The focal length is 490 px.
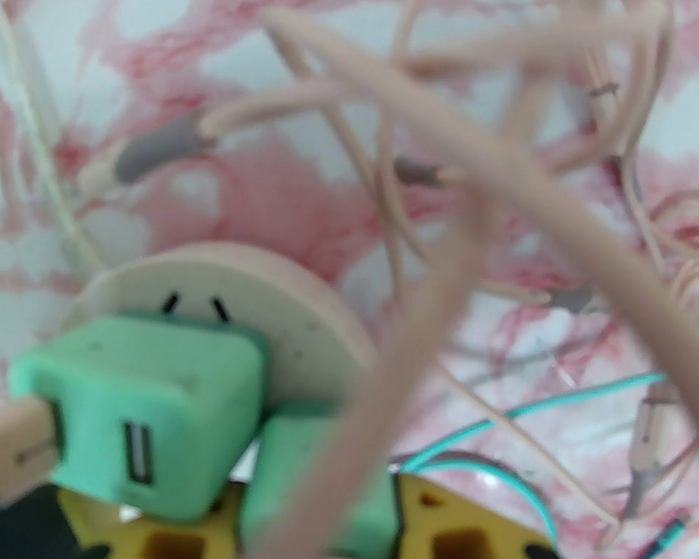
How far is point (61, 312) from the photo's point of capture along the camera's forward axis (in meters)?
0.142

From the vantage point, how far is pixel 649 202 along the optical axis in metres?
0.142

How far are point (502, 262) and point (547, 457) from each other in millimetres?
74

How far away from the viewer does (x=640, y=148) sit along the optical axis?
0.139 m

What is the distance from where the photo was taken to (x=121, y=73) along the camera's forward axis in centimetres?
13.2

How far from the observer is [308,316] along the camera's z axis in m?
0.107

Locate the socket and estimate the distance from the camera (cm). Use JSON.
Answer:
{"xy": [311, 326], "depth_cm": 10.7}

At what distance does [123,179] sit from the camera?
0.445 feet

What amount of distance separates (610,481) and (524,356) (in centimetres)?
7.5

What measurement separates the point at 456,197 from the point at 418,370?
5.3 centimetres

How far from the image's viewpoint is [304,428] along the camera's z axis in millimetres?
94

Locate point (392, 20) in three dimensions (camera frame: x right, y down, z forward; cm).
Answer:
(1.4, -8.0, 13.2)

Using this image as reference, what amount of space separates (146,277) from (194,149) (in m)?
0.045

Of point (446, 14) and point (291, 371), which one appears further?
point (446, 14)

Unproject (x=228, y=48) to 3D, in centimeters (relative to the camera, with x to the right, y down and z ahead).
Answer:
(-3.7, -7.2, 13.2)

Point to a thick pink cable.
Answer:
[573,229]

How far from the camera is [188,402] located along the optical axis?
0.067 m

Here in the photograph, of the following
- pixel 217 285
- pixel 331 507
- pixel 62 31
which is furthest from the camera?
pixel 62 31

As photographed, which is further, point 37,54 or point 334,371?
point 37,54
